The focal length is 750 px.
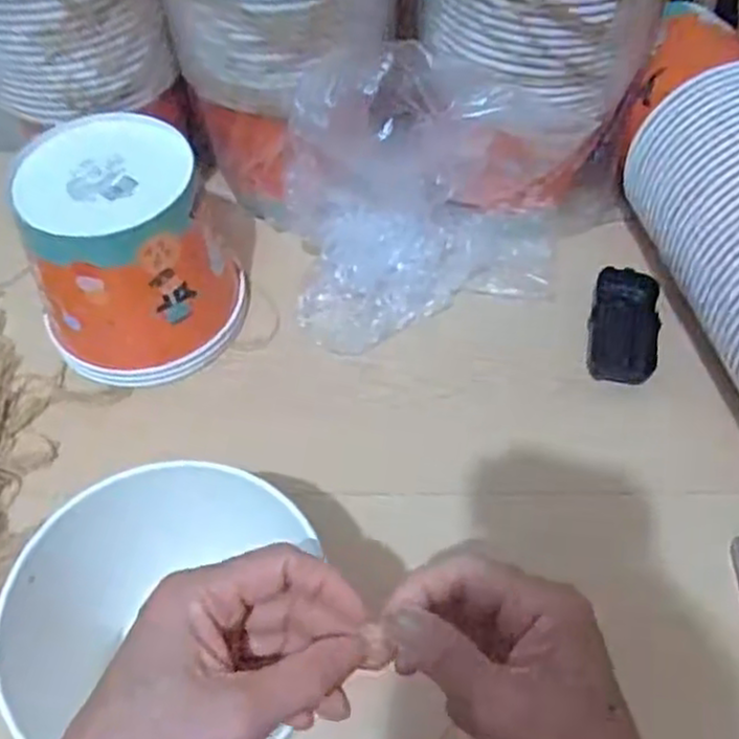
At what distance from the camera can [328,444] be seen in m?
0.636

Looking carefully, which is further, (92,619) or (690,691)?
(690,691)

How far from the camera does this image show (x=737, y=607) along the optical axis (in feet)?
1.630

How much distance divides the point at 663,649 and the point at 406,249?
36.4cm

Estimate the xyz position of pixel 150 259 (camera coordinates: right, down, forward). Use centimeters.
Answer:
(-15.5, -7.8, 52.8)

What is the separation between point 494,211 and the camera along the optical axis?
2.179 feet

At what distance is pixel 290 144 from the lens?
58.7 centimetres

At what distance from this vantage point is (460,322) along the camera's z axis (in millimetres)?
650

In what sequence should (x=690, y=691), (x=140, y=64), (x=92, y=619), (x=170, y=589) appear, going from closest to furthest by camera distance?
(x=170, y=589), (x=92, y=619), (x=690, y=691), (x=140, y=64)

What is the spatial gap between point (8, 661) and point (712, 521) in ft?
1.482

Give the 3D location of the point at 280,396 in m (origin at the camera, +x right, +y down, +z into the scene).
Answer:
(-0.076, 0.023, 0.636)

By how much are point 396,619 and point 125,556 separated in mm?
149

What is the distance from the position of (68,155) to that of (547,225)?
40.6cm

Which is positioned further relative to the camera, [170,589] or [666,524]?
[666,524]

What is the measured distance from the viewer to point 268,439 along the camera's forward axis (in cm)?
63.8

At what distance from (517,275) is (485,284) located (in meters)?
0.030

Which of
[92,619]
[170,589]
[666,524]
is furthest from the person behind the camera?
[666,524]

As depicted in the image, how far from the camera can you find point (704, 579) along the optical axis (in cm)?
51.2

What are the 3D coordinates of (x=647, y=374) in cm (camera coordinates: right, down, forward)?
(22.5, 0.4, 60.4)

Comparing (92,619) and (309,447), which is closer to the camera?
(92,619)

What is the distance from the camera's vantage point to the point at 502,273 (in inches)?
26.04

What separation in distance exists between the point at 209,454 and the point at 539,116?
379 mm

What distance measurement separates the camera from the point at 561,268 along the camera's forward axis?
0.658m
